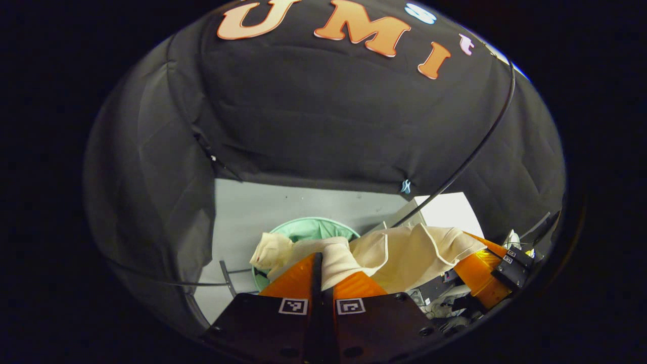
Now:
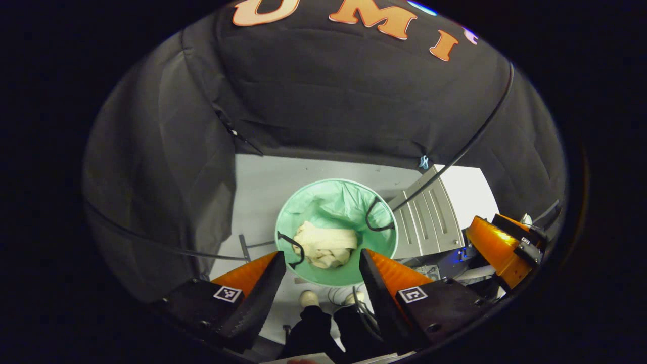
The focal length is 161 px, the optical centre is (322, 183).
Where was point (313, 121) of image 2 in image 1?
[292, 149]
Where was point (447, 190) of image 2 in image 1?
[425, 222]
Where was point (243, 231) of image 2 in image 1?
[223, 257]
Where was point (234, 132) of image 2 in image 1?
[213, 158]
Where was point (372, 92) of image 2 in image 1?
[354, 119]
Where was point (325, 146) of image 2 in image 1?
[305, 174]
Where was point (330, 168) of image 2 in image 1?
[310, 195]
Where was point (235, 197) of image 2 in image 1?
[214, 223]
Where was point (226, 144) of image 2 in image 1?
[205, 170]
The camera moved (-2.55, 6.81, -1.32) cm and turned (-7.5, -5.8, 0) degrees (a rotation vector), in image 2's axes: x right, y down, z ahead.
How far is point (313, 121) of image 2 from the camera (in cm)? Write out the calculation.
In image 1: (292, 149)
Lens distortion: too large to triangulate
Depth by eye ≈ 82.2 cm
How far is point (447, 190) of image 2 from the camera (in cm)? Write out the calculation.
In image 1: (425, 222)
Lens distortion: too large to triangulate
Depth by eye ≈ 48.0 cm
